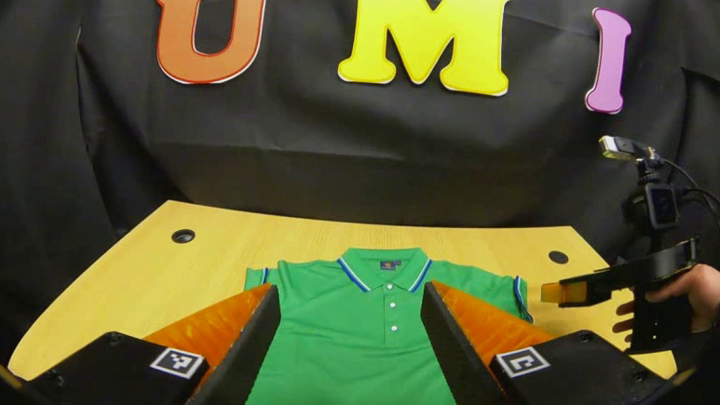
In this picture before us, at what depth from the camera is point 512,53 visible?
0.46 meters

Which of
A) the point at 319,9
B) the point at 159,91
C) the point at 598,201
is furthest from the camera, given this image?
the point at 598,201

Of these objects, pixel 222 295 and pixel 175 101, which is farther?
pixel 175 101

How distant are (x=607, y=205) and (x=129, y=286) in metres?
1.11

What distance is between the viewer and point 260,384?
284mm

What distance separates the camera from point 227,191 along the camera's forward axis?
25.20 inches

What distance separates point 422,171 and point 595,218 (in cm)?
55.4

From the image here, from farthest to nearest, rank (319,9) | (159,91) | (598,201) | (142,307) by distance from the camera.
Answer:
(598,201)
(159,91)
(319,9)
(142,307)

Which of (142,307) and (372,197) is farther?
(372,197)

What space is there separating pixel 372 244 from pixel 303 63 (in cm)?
42.5

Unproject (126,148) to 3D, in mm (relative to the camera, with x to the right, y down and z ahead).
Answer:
(-588, -131, 564)

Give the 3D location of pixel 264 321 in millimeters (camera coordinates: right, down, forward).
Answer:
(-43, 64, 124)

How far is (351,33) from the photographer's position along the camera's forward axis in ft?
1.54

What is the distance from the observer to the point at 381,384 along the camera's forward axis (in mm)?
301

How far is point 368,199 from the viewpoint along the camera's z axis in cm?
63.8

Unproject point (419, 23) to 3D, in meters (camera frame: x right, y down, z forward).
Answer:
(0.114, -0.372, 0.450)

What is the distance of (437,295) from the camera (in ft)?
0.46

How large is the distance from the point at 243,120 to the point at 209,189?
0.703 ft

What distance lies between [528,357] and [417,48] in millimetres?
555

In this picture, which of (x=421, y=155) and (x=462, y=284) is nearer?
(x=462, y=284)

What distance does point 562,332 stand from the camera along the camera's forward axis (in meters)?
0.35

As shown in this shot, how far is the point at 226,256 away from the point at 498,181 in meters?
0.58

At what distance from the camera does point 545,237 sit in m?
0.61
